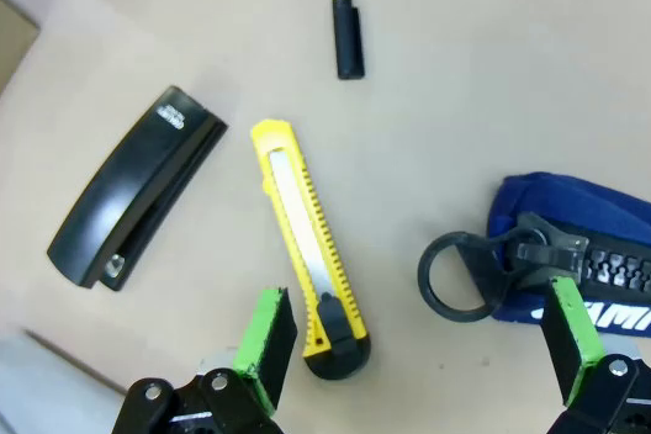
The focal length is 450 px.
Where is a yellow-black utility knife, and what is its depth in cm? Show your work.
Position in the image: (337, 349)
Endpoints: (282, 121), (343, 377)
Apparent span = √((343 − 282)² + (377 − 121)²) = 263 px
Physical span ≈ 14.4 cm
Distance from the camera = focal length × physical span / apparent span = 450 × 14.4 / 263 = 24.6 cm
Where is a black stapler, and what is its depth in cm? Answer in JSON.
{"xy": [107, 229], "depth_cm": 18.6}
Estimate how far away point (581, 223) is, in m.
0.19
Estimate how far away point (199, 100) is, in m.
0.24
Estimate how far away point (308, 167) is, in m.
0.24
